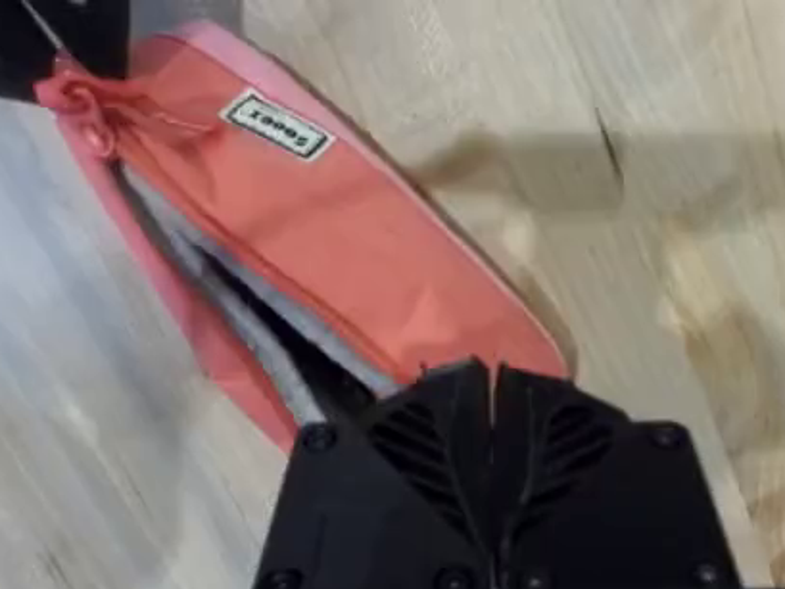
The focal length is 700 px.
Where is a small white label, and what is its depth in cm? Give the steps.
Pixel: (254, 114)
Endpoints: (235, 102), (325, 148)
Size in the image = √((325 − 235)² + (148 − 102)²) = 101 px
True size ≈ 3.6 cm
Distance from the camera = focal length × true size ÷ size in the image = 700 × 3.6 ÷ 101 = 25.0 cm
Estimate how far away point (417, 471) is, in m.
0.16
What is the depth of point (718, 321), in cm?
31.4
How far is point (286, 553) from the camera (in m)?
0.14
